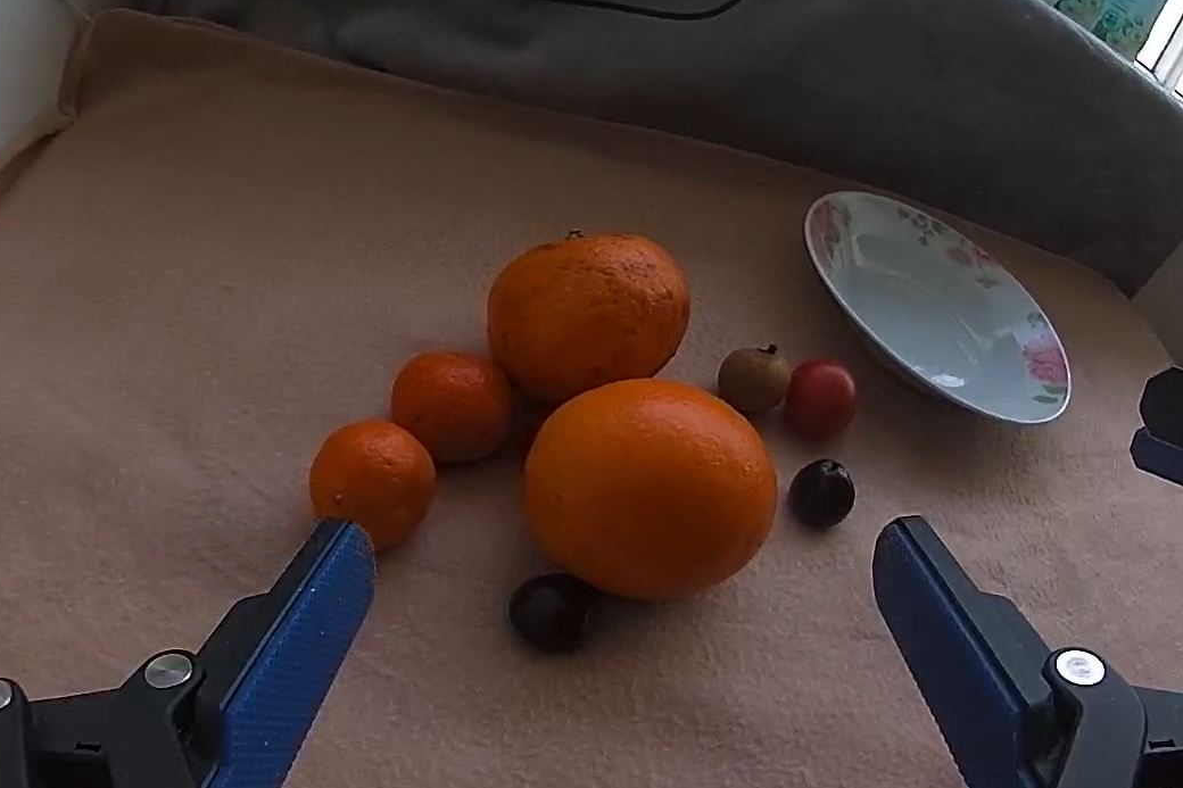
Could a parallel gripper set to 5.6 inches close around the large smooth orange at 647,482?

yes

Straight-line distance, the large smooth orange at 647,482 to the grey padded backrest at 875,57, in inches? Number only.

12.4

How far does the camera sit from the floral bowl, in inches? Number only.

15.5

